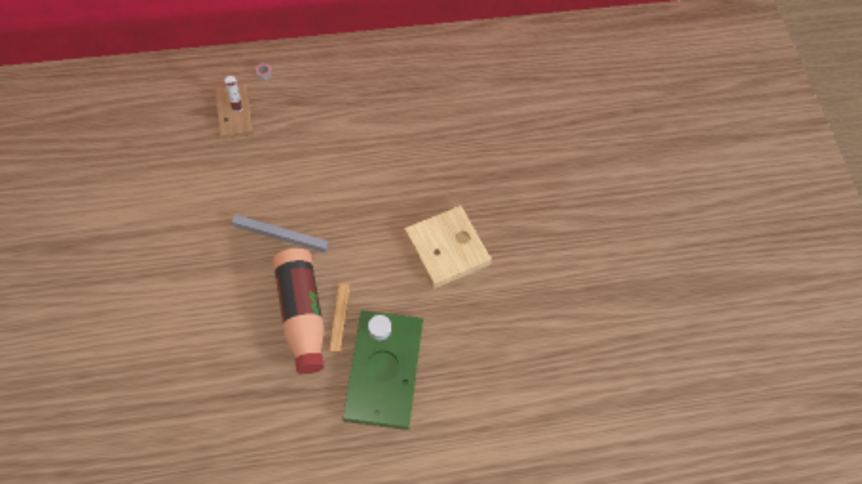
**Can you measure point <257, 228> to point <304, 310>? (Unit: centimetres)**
approx. 13.3 centimeters

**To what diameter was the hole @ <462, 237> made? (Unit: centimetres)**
approx. 1.8 centimeters

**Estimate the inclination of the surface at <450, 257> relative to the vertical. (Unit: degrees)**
approx. 89°

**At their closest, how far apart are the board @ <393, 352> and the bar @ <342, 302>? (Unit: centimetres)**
approx. 1.5 centimeters

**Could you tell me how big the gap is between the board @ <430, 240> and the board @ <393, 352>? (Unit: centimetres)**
approx. 4.3 centimeters

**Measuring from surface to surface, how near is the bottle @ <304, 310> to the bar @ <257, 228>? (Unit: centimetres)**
approx. 1.6 centimeters

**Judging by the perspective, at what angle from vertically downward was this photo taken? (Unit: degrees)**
approx. 27°

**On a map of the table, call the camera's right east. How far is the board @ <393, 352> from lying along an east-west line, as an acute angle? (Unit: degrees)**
approx. 83°

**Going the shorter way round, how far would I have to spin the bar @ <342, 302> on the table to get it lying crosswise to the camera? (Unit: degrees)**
approx. 85°

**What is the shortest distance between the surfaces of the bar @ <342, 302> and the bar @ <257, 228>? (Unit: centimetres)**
approx. 4.3 centimeters

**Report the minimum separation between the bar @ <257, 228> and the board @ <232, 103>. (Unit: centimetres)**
approx. 11.4 centimeters

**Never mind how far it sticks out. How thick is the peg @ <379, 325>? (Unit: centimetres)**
approx. 2.5 centimeters

